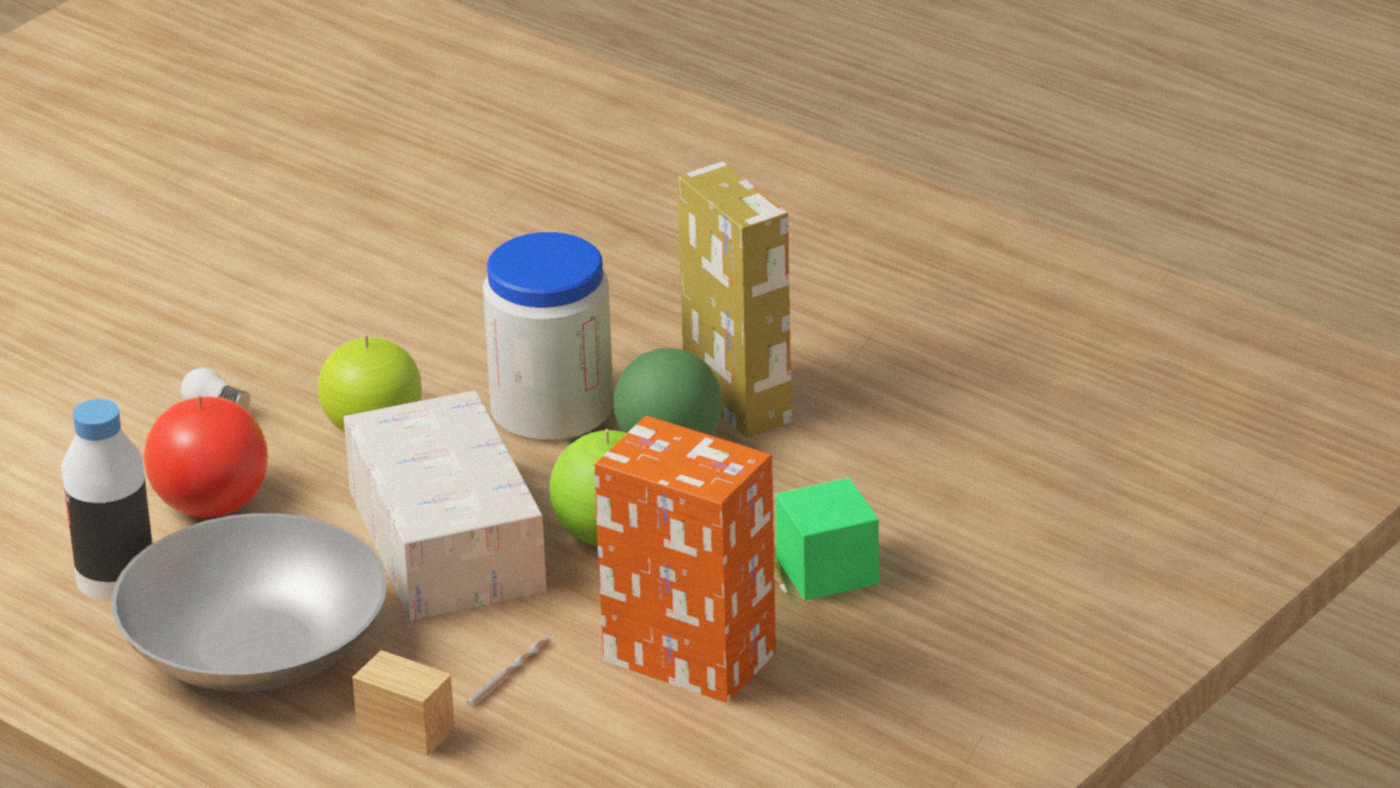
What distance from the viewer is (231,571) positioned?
2798mm

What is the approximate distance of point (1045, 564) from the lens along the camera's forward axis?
2811 millimetres

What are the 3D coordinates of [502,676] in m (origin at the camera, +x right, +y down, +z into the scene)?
(-0.126, 0.180, 2.713)

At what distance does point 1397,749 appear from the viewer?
374.5 cm

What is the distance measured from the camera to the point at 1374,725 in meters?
3.774

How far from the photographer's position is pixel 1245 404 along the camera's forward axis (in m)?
2.965

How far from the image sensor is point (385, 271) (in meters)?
3.142

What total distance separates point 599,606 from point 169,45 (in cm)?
86.2

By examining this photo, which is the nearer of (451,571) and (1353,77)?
(451,571)

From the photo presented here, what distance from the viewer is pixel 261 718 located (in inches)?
105.99

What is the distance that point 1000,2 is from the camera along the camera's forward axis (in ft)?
16.162

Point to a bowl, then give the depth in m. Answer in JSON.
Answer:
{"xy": [249, 600], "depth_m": 2.791}

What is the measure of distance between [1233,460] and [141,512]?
0.740 meters

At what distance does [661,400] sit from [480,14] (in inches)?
27.11

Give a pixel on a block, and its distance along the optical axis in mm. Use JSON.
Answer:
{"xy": [403, 703], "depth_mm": 2642}

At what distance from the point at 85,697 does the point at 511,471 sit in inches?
12.45

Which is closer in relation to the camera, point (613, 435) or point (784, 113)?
point (613, 435)

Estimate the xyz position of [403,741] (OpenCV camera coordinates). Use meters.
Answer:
(-0.185, 0.217, 2.660)
